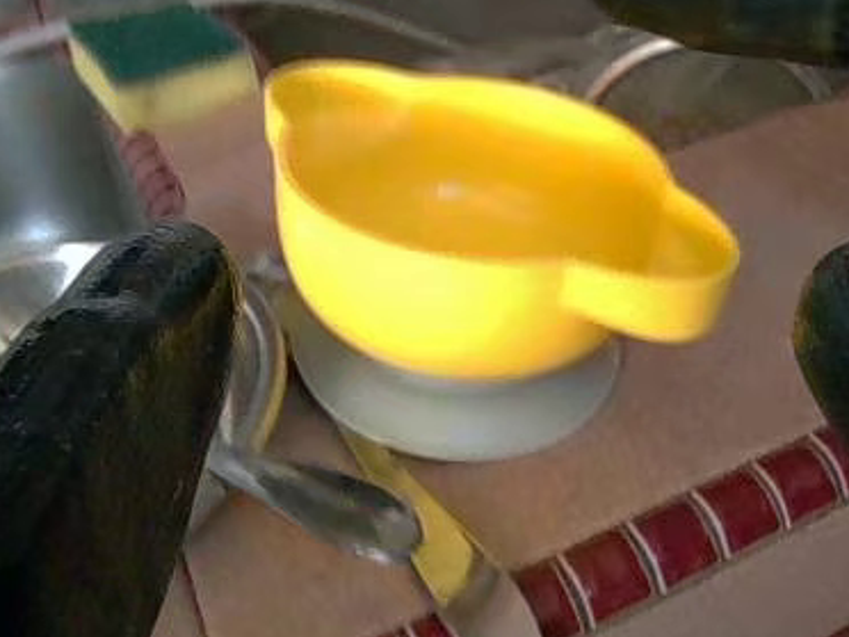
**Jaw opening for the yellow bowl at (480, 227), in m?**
The yellow bowl at (480, 227): about 0.112m.

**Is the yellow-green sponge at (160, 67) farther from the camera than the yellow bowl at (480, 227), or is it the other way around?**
I'd go with the yellow-green sponge.

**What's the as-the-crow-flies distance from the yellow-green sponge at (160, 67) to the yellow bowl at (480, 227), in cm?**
I get 22.2cm.

